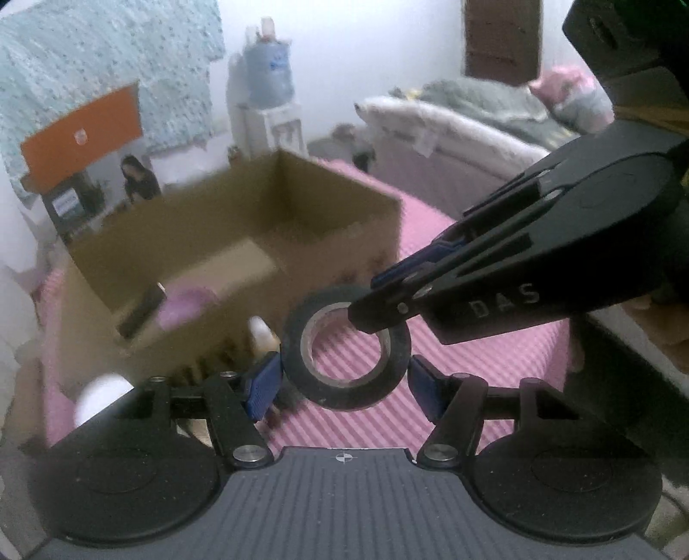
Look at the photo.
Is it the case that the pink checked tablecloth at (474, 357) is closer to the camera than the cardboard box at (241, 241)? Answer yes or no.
Yes
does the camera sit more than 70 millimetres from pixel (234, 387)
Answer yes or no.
Yes
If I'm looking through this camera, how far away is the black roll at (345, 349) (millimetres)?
292 millimetres
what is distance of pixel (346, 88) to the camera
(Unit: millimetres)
1938 millimetres
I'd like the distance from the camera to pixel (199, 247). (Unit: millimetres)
387 millimetres
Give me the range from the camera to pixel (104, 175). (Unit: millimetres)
834 millimetres
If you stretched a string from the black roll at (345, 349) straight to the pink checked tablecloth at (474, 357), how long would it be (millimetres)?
119 millimetres
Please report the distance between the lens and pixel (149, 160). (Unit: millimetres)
937 millimetres
